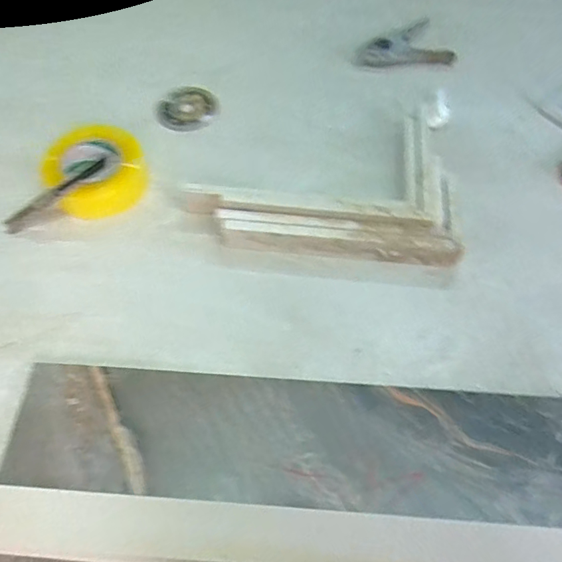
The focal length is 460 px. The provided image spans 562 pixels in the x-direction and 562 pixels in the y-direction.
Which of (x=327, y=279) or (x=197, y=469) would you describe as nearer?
(x=197, y=469)

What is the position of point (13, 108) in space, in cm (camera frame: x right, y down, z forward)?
(-44.3, -28.6, 76.2)

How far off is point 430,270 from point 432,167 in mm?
142

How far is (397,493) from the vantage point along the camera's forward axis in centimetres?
47.5

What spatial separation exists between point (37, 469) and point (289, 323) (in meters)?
0.317

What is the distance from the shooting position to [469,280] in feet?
1.943

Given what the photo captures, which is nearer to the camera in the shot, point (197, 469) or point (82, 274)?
point (197, 469)

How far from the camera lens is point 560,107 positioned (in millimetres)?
713

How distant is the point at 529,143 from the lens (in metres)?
0.686

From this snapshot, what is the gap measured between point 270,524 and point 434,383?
0.785ft

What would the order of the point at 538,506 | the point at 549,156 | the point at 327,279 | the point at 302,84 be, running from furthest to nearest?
the point at 302,84 → the point at 549,156 → the point at 327,279 → the point at 538,506

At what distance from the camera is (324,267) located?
0.595 meters

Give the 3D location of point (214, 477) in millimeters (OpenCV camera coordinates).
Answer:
(-70, 206, 483)

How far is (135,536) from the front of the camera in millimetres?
459

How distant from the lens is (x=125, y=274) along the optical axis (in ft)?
1.959

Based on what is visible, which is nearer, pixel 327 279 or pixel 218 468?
pixel 218 468

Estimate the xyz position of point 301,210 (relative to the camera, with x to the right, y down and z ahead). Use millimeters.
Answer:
(26, -88, 581)

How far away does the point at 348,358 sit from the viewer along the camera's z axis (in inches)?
21.75

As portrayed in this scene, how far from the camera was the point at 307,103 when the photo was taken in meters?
0.747

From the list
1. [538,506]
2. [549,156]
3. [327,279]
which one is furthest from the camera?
[549,156]

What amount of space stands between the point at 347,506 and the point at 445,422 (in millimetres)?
142

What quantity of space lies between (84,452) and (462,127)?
26.42 inches

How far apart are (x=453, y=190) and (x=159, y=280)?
0.405 m
